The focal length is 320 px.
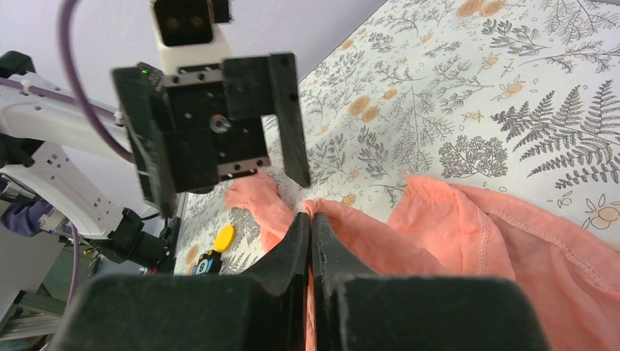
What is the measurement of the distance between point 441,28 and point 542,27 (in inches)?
5.73

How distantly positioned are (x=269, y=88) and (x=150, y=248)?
516 millimetres

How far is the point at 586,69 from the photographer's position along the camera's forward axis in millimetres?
275

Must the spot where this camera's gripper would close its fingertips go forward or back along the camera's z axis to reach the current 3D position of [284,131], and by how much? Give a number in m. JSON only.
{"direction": "forward", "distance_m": 0.080}

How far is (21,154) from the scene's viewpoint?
0.390m

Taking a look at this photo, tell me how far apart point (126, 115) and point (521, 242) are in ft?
0.973

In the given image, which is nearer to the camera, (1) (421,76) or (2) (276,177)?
(1) (421,76)

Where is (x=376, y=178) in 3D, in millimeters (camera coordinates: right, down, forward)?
(75, 0, 375)

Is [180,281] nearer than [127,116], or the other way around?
[180,281]

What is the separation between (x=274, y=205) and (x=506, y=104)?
0.972 feet

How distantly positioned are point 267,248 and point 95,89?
0.634 metres

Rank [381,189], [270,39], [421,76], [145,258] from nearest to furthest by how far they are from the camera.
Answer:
1. [381,189]
2. [421,76]
3. [145,258]
4. [270,39]

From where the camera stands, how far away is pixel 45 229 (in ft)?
3.010

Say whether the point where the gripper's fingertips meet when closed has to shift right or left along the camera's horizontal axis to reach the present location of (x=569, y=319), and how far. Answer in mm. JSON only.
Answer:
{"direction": "right", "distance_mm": 157}

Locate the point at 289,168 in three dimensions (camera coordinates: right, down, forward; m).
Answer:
(-0.017, -0.008, 0.233)

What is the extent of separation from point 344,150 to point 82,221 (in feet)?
1.441

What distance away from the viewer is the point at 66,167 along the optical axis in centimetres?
46.0

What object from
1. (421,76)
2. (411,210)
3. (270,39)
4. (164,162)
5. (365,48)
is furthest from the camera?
(270,39)

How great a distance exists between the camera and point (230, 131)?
10.68 inches

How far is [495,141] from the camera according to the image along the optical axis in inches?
11.65

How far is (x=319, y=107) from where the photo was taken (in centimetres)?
57.0

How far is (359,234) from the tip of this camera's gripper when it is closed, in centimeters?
4.0

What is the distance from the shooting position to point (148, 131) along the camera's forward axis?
21.0 cm

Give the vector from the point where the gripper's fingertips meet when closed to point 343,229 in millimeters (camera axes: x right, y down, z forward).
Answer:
(18, 9, 25)

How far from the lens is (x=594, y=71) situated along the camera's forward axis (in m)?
0.270

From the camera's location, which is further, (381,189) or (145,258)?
(145,258)

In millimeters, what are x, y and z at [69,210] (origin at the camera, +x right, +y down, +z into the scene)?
(-381, 49, 489)
